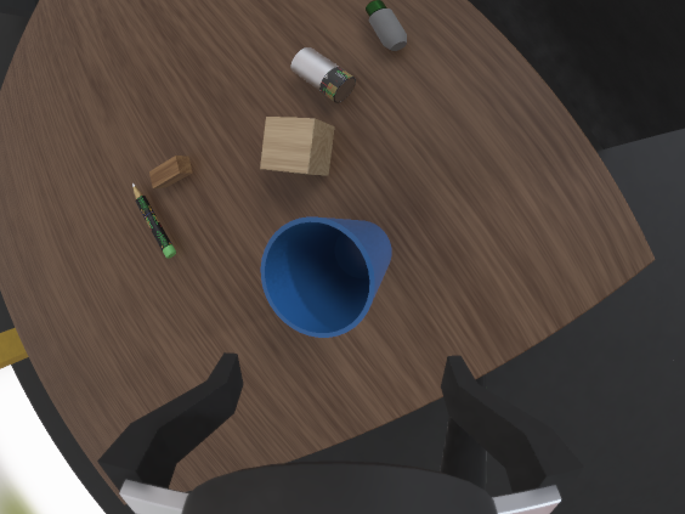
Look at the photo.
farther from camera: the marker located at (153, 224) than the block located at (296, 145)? yes
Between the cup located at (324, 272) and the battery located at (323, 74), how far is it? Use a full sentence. The estimated distance from the cup located at (324, 272) to the battery located at (323, 74) is 15.7 centimeters.
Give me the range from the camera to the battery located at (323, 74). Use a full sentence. The camera's distance to the battery located at (323, 74) comes out to 25.7 centimeters.
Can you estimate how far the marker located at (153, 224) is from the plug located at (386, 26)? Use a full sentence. The distance separating the plug located at (386, 26) and the marker located at (153, 224) is roughly 30.9 centimeters.
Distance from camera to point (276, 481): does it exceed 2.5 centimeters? yes
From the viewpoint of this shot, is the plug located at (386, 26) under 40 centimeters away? yes
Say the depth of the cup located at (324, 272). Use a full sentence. The cup located at (324, 272) appears at a camera distance of 28.4 centimeters.
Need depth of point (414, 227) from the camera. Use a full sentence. The scene depth at point (414, 227) is 28.3 centimeters.
